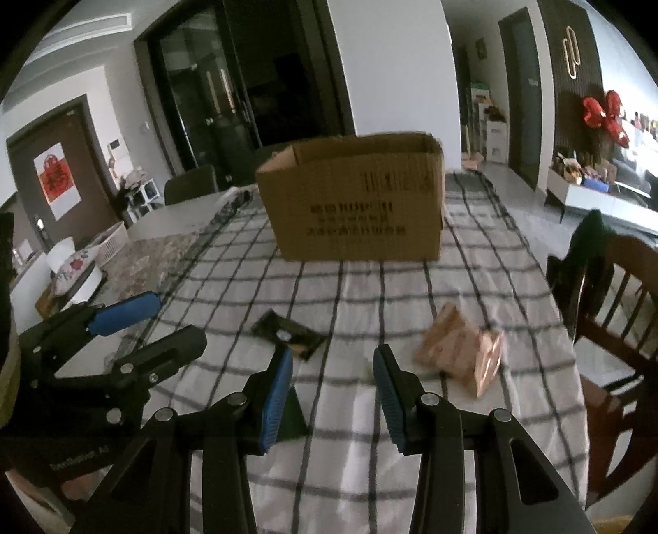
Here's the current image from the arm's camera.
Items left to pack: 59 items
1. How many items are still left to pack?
59 items
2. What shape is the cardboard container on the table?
It is a rectangular box.
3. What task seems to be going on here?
It looks like small packets on the table are being picked up, perhaps to go into the cardboard box.
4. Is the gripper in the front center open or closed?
It is open.
5. Could you tell me how far apart the tan packet near x=461, y=349 and the open cardboard box near x=354, y=206 really are? Answer in a sentence.
The real-world distance between the tan packet near x=461, y=349 and the open cardboard box near x=354, y=206 is approximately 199 millimetres.
6. Check whether the open cardboard box near x=354, y=206 lies at a greater depth than the surface at x=432, y=96.
no
7. Check which of the surface at x=406, y=326 and the tan packet near x=461, y=349 is farther from the camera. Answer in a sentence.
Checking the surface at x=406, y=326 against the tan packet near x=461, y=349, the farther from the camera turns out to be the surface at x=406, y=326.
